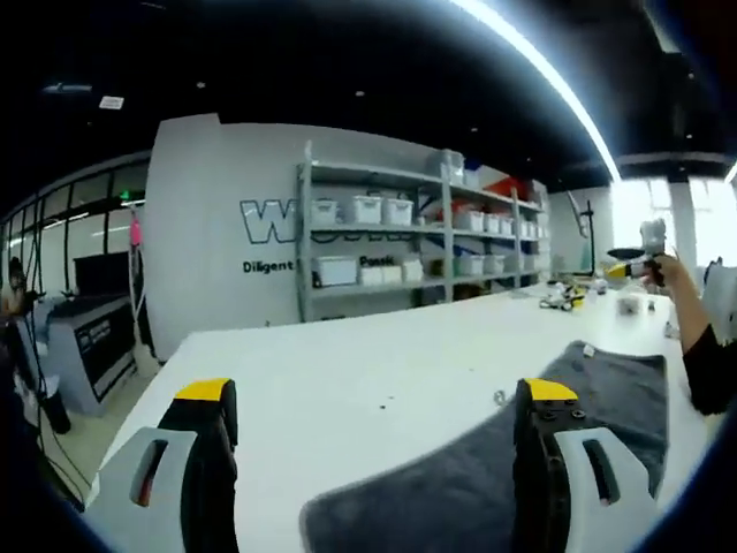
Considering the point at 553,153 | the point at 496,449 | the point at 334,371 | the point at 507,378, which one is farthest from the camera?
the point at 553,153

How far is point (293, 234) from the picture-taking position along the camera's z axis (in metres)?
2.46

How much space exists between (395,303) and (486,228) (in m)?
1.58

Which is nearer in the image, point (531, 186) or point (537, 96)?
point (537, 96)

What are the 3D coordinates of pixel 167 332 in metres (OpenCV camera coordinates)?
(-2.071, 0.572, 1.773)

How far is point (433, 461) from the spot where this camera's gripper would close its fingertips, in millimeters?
226

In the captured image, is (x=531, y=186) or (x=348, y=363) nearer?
(x=348, y=363)

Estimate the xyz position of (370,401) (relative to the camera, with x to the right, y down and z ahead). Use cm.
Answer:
(-0.4, 22.4, 39.5)

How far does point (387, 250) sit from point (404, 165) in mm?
1198

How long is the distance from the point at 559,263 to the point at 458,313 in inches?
208.91

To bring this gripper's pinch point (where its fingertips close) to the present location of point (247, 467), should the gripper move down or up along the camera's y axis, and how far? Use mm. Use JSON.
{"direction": "down", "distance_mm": 192}

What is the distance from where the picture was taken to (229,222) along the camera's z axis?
2127mm

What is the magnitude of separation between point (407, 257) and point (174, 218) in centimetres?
263.8

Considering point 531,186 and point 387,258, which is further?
point 531,186

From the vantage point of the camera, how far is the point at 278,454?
0.24 metres

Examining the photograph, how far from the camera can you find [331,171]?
6.804 ft

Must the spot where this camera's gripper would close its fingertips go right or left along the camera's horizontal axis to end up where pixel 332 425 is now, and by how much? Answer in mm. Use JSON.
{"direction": "left", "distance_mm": 60}

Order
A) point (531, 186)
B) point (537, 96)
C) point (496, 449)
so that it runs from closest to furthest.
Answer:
point (496, 449) → point (537, 96) → point (531, 186)

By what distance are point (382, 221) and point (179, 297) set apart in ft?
7.15

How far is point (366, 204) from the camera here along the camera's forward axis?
208.4 cm

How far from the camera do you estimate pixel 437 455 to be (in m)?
0.24

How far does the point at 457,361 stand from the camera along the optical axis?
21.22 inches

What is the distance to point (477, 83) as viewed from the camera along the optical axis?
178.7 cm

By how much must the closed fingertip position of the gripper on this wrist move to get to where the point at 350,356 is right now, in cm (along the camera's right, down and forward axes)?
(-5.4, 15.6, 47.6)

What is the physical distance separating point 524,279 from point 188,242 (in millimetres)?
5325

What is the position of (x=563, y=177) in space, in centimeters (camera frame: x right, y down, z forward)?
(419.8, -214.5, 382.5)

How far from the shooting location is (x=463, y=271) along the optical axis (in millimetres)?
3095
